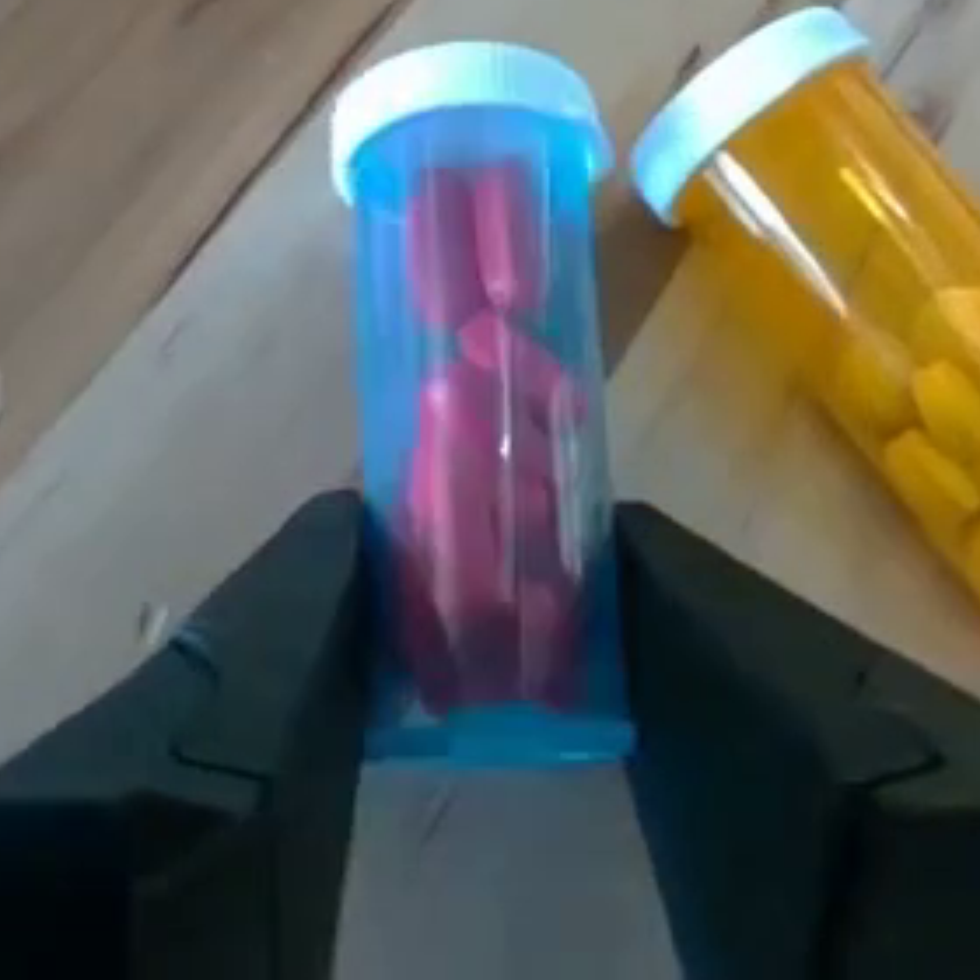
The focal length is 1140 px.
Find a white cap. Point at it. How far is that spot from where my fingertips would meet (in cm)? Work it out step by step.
Where the fingertips would meet: at (505, 557), depth ≈ 11.0 cm
White cap: at (806, 40), depth ≈ 10.7 cm
Forward = object depth - fingertip depth = 10.7 - 11.0 = -0.3 cm
Right of the fingertips ≈ 2.8 cm
Down from the fingertips ≈ -4.9 cm
Straight-line distance = sqrt(forward^2 + right^2 + down^2) = sqrt((-0.3)^2 + 2.8^2 + (-4.9)^2) = 5.7 cm
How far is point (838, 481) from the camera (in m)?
0.118
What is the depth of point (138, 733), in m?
0.063
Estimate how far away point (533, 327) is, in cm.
9.5
